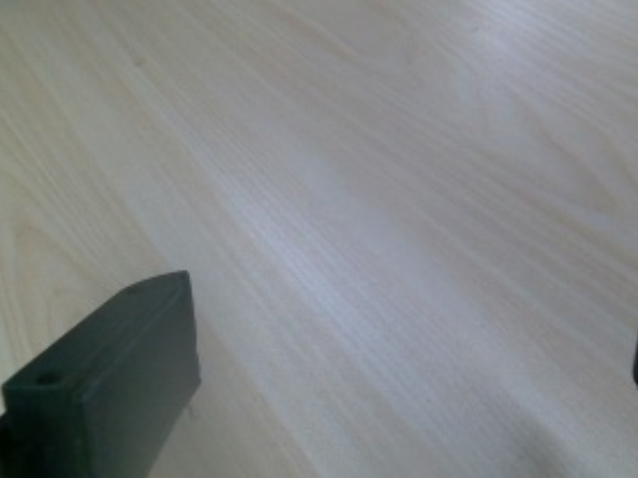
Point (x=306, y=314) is 0 cm above the table.
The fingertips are 4 cm off the table.
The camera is 14 cm above the table.
